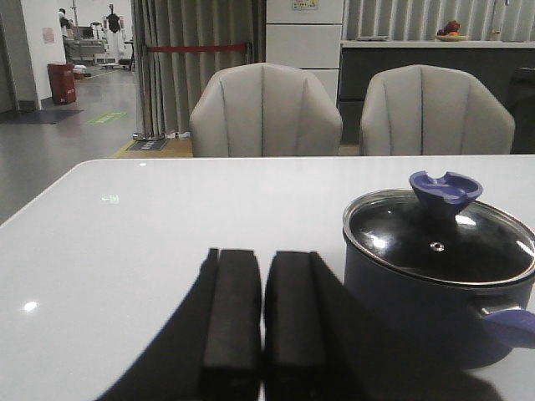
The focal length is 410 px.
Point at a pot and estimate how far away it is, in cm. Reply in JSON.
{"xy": [415, 279], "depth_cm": 31.5}
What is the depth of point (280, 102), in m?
1.374
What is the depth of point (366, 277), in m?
0.350
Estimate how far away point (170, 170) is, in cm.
82.2
